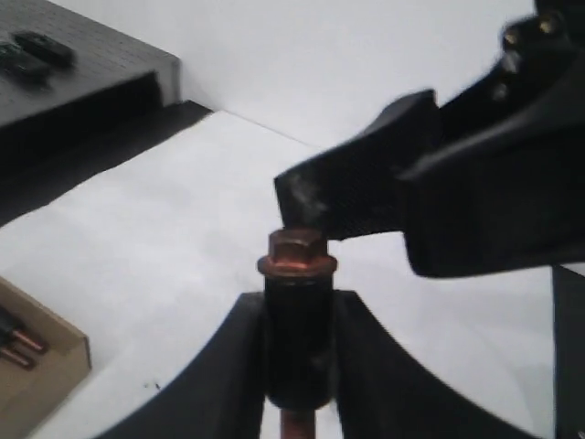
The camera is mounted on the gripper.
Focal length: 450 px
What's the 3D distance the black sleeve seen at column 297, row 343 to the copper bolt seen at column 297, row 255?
approx. 2.0cm
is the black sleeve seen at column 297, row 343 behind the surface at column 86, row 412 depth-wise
nope
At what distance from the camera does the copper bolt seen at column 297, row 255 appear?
approx. 10.7cm
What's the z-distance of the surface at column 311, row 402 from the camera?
approx. 10.8cm
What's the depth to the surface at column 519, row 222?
approx. 12.8cm
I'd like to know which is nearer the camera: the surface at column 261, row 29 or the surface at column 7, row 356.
the surface at column 7, row 356
